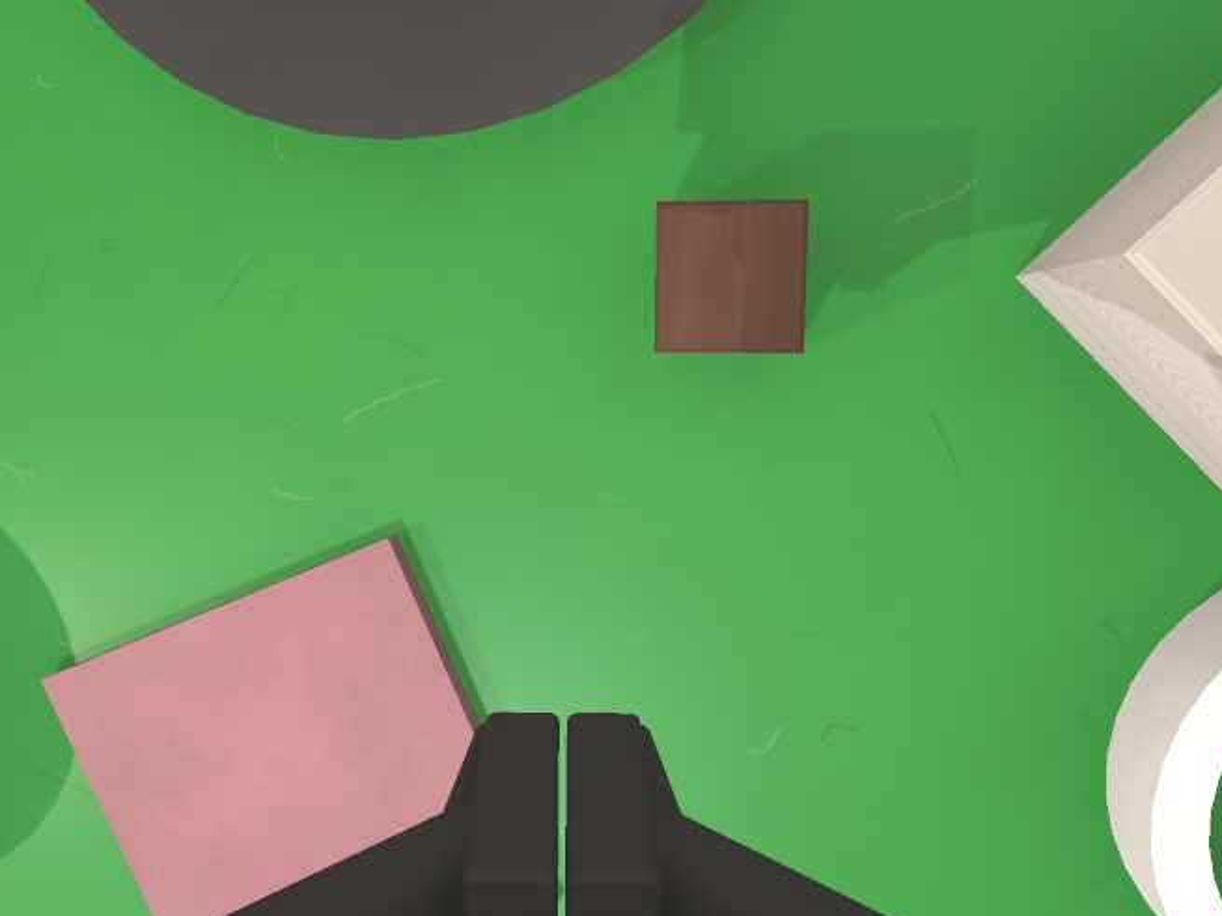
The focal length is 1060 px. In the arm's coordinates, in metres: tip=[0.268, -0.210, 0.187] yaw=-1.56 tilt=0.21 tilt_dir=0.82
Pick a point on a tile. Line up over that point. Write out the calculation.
Tile: at (269, 735)
Going straight down, the gripper lands at: (643, 570)
Error right in the picture ≈ -0.084 m
Error up in the picture ≈ -0.040 m
Picture right, in the arm's axes = (cos(yaw), sin(yaw)) = (cos(-1.56), sin(-1.56)) = (0.011, -1.000)
Picture up, in the arm's axes = (-sin(yaw), cos(yaw)) = (1.000, 0.011)
Move = error right × picture right + error up × picture up = -0.084 × (0.011, -1.000) + (-0.040) × (1.000, 0.011) = (-0.041, 0.084) m
New position = tip + move = (0.268, -0.210) + (-0.041, 0.084) = (0.227, -0.126) m
Distance to move = √((-0.041)² + 0.084²) = 0.093 m
Lined up already (within 0.02 m)? 0.093 ≥ 0.02, so no
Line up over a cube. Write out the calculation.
Cube: at (730, 277)
Going straight down, the gripper lands at: (643, 570)
Error right in the picture ≈ 0.016 m
Error up in the picture ≈ 0.061 m
Picture right, in the arm's axes = (cos(yaw), sin(yaw)) = (cos(-1.56), sin(-1.56)) = (0.011, -1.000)
Picture up, in the arm's axes = (-sin(yaw), cos(yaw)) = (1.000, 0.011)
Move = error right × picture right + error up × picture up = 0.016 × (0.011, -1.000) + 0.061 × (1.000, 0.011) = (0.061, -0.015) m
New position = tip + move = (0.268, -0.210) + (0.061, -0.015) = (0.329, -0.225) m
Distance to move = √(0.061² + (-0.015)²) = 0.063 m
Lined up already (within 0.02 m)? 0.063 ≥ 0.02, so no
